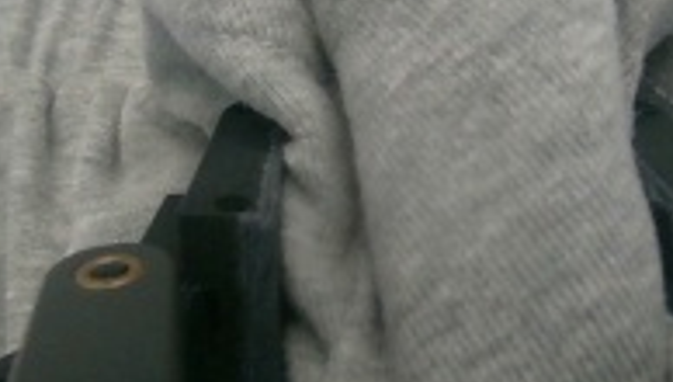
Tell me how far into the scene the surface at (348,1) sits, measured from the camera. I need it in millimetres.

90

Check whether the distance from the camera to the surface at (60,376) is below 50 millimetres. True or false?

false

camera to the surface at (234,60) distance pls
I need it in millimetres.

101

